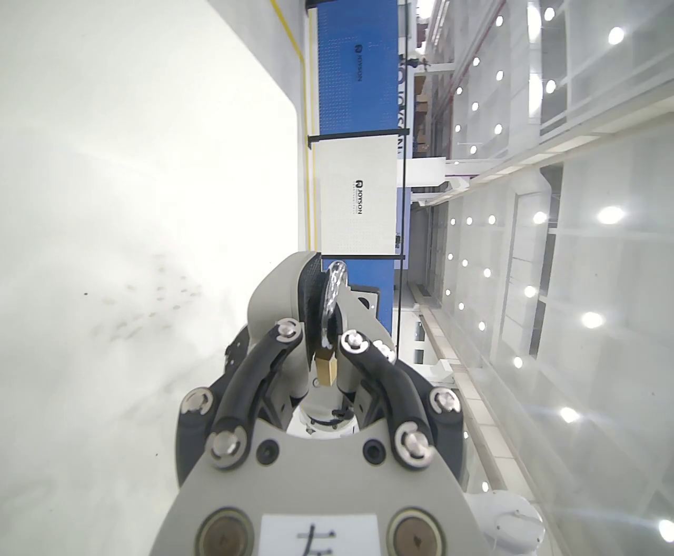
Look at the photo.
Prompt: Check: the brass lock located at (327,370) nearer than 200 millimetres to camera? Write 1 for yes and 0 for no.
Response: 1

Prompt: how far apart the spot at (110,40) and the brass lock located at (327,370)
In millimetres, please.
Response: 274

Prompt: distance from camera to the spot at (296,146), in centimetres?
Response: 58.3

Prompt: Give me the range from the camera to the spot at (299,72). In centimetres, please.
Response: 249.9

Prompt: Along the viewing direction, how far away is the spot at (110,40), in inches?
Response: 6.4

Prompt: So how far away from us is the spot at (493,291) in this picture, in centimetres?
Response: 625.3

